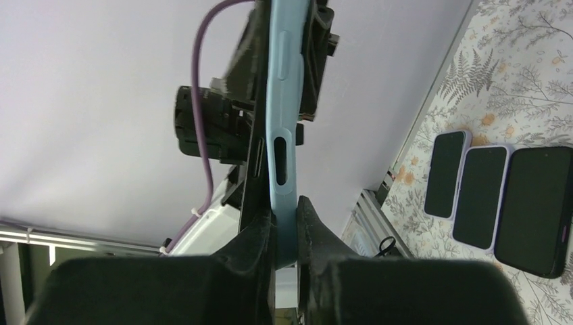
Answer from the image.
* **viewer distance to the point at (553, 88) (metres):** 0.365
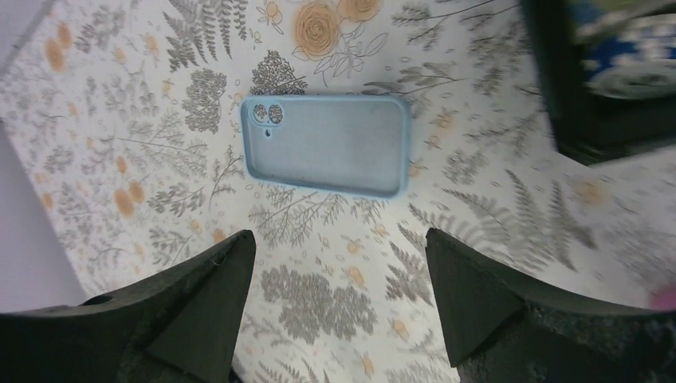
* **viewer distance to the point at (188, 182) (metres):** 0.376
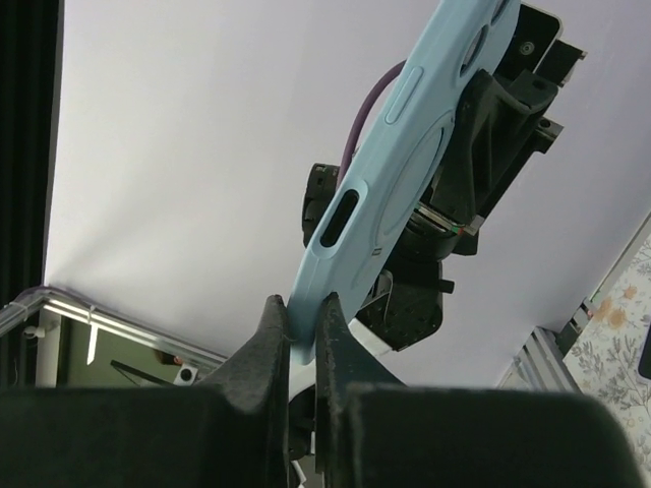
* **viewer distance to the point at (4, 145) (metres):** 2.022
